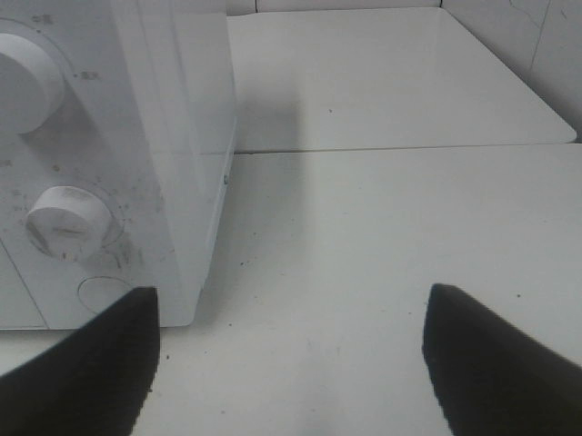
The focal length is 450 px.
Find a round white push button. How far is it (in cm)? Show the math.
Position in the image: (31, 77)
Edges: (32, 43), (32, 130)
Size in pixels = 130 - 43 = 87 px
Real size ≈ 3.5 cm
Distance = focal length · real size / size in pixels = 450 · 3.5 / 87 = 18.1 cm
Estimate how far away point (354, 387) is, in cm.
27.6
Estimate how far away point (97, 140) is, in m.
0.215
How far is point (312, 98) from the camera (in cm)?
64.2
